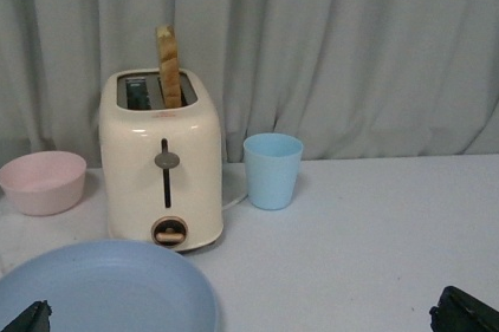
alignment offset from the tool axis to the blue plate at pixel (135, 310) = left by 0.06 metres, down by 0.26 metres
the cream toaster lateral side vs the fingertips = left
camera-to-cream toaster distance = 0.47 metres
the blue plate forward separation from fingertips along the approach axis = 0.28 metres
